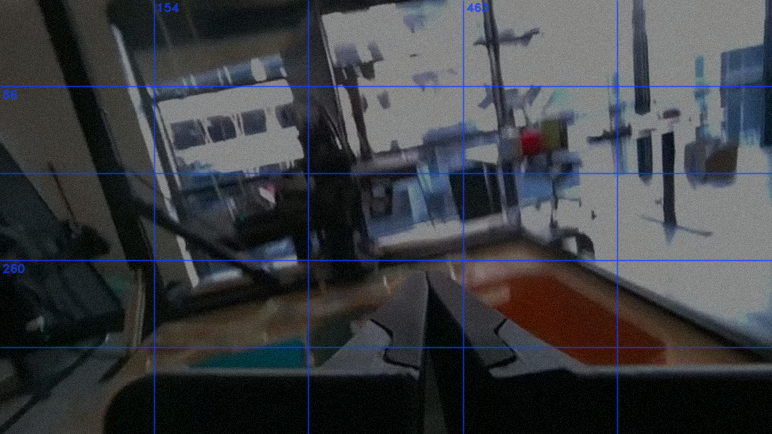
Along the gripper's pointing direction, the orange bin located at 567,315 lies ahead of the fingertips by 10.1 inches.
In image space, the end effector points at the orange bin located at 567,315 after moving down.
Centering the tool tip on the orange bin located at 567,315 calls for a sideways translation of 6.8 inches to the right.
